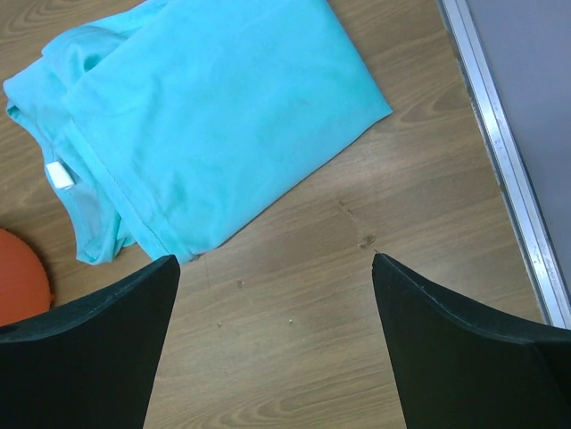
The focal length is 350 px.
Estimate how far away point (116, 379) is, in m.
0.095
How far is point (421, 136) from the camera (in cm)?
29.9
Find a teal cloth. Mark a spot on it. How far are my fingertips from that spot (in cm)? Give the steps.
Where the fingertips would meet: at (273, 262), depth ~ 14.9 cm
Teal cloth: at (185, 112), depth ~ 31.3 cm
Forward = object depth - fingertip depth = 31.3 - 14.9 = 16.4 cm
Right of the fingertips ~ -8.6 cm
Down from the fingertips ~ -11.3 cm
Distance = sqrt(forward**2 + right**2 + down**2) = sqrt(16.4**2 + (-8.6)**2 + (-11.3)**2) = 21.7 cm
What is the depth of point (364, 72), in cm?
28.8
